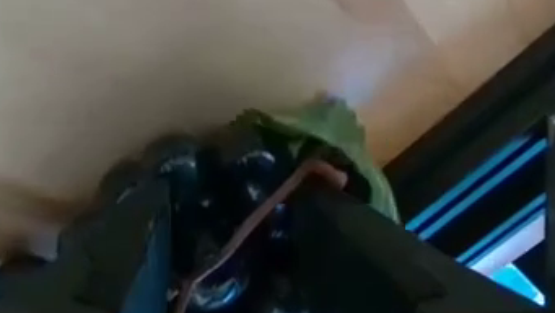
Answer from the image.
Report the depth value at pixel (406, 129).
7.2in from the camera.
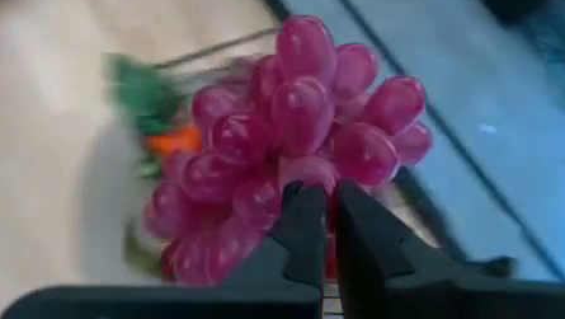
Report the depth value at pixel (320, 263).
2.7in from the camera.
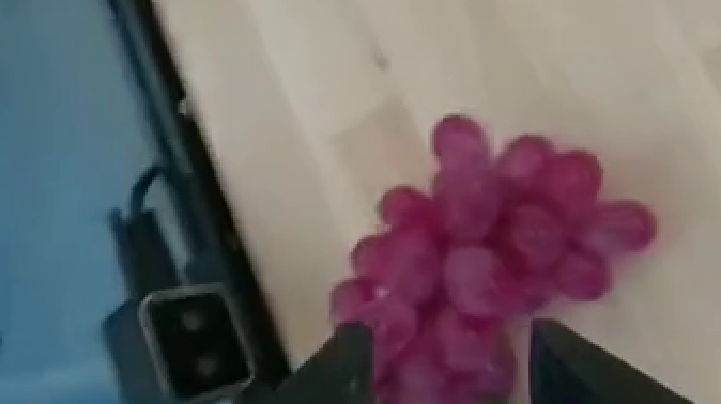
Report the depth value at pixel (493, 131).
9.5in from the camera.
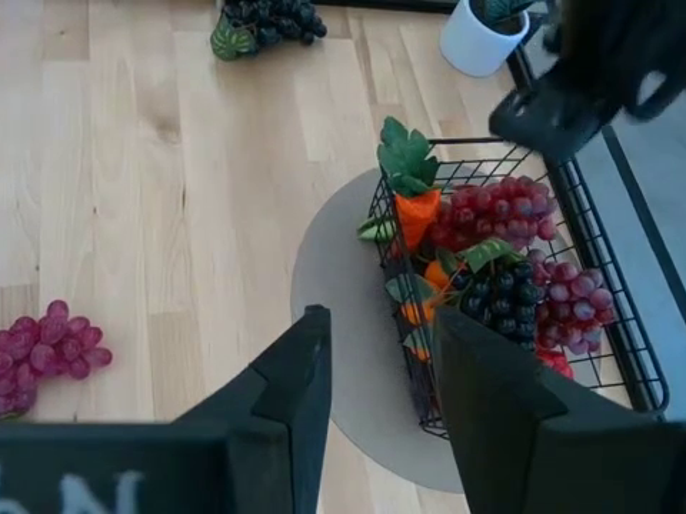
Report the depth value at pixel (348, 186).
21.8in from the camera.
